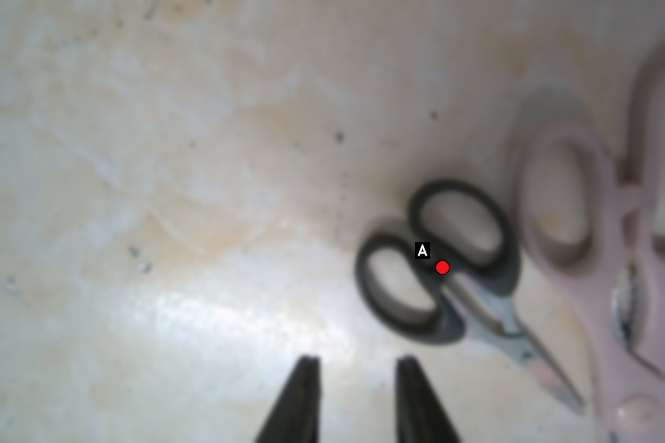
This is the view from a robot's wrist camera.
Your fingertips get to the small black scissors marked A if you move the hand 0.037 m right, 0.007 m up and 0.039 m forward.
